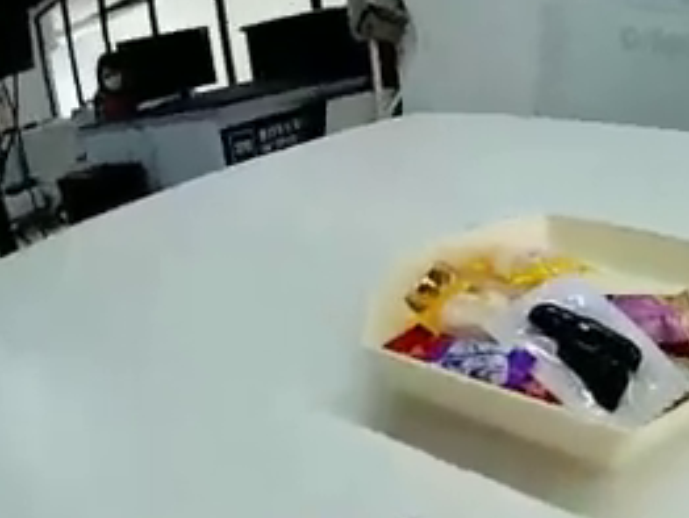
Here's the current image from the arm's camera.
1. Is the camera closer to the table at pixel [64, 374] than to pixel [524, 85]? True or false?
true
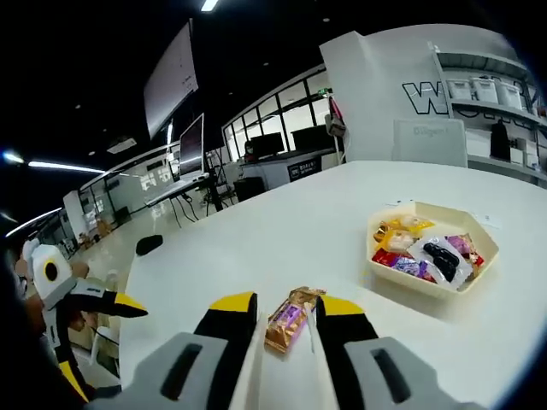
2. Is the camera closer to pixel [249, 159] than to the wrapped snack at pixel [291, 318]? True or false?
false
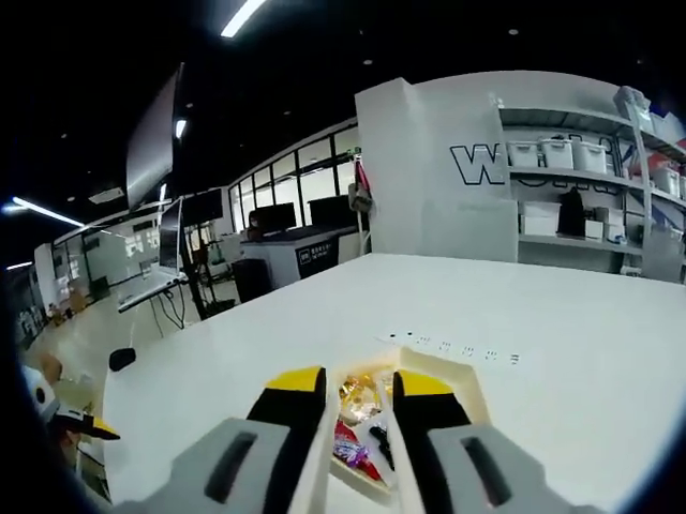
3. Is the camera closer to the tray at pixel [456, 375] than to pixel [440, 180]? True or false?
true
